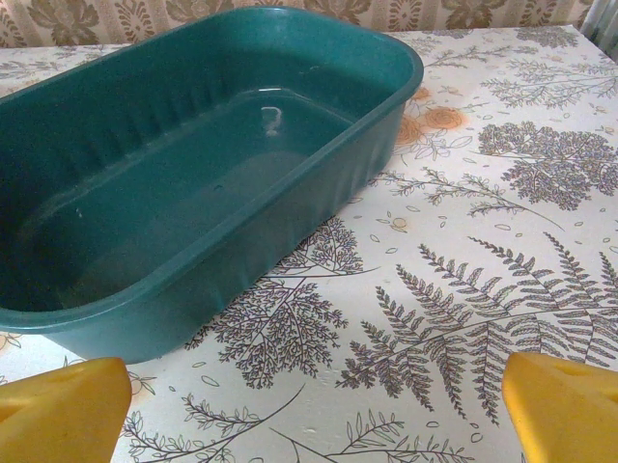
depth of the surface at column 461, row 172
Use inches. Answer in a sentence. The surface at column 461, row 172 is at a depth of 9.7 in.
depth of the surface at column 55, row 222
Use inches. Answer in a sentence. The surface at column 55, row 222 is at a depth of 8.8 in.
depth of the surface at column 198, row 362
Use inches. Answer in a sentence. The surface at column 198, row 362 is at a depth of 6.7 in.
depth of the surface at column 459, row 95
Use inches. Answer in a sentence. The surface at column 459, row 95 is at a depth of 12.1 in.
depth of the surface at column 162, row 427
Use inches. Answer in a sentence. The surface at column 162, row 427 is at a depth of 6.0 in.
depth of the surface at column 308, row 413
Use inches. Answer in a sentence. The surface at column 308, row 413 is at a depth of 6.1 in.
